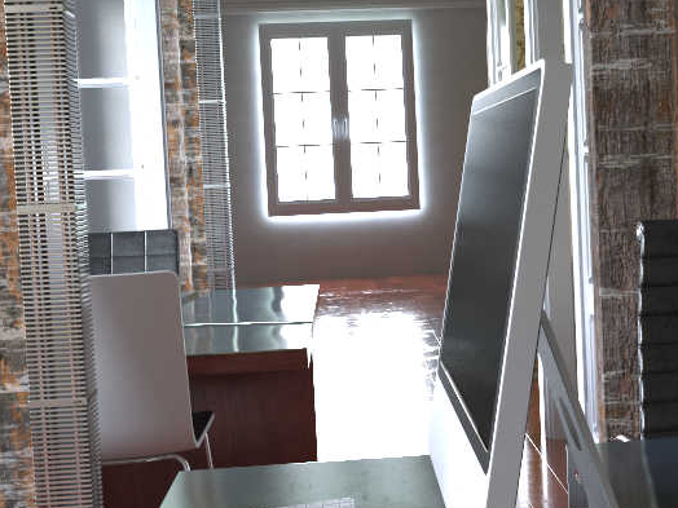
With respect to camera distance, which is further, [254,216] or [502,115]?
[254,216]

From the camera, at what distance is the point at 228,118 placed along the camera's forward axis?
12012 millimetres

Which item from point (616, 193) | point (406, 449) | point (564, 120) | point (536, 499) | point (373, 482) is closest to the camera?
point (564, 120)

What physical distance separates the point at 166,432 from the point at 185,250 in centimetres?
271

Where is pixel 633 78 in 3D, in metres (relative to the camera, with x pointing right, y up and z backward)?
(0.60, 0.36, -2.28)

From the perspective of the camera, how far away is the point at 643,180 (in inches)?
90.2

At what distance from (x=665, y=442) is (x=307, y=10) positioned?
1070 centimetres

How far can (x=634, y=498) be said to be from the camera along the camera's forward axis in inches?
52.7

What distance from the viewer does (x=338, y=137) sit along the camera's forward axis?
11.9 m

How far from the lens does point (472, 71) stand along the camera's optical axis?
12.0m

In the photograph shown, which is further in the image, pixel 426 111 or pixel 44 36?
pixel 426 111

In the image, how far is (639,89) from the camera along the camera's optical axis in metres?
2.28

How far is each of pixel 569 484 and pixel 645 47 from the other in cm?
105

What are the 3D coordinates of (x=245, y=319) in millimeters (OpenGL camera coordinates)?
(-304, -216, -3820)

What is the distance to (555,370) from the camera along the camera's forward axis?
108 centimetres

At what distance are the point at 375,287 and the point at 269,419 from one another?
24.2 feet

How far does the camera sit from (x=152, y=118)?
5480 mm

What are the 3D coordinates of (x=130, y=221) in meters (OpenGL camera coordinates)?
(-1.04, 0.16, -5.88)

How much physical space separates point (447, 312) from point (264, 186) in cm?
1080

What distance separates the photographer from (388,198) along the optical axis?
12.0 m

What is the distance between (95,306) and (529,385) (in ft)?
6.63

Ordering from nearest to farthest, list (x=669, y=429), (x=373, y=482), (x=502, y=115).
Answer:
(x=502, y=115), (x=373, y=482), (x=669, y=429)
